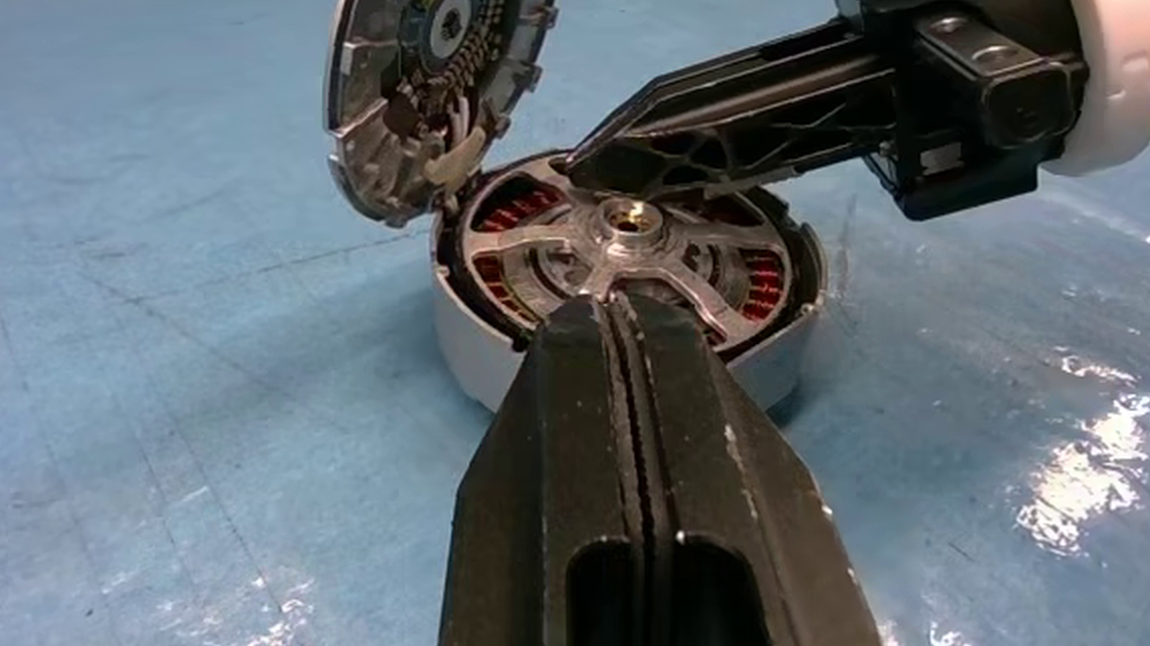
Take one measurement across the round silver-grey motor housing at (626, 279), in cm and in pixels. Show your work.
Real span: about 8.6 cm
Edge pixels: (434, 281), (824, 278)
Span in pixels = sqrt((824 - 434)^2 + (281 - 278)^2) = 390 px
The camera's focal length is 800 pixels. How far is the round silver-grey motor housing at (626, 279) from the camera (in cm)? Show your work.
Distance from the camera = focal length * real span / span in pixels = 800 * 8.6 / 390 = 17.6 cm
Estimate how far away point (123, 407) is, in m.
0.173
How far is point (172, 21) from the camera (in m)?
0.351
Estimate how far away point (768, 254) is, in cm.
18.2
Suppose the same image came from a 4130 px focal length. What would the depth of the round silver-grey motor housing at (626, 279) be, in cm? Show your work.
Distance from the camera = focal length * real span / span in pixels = 4130 * 8.6 / 390 = 91.1 cm
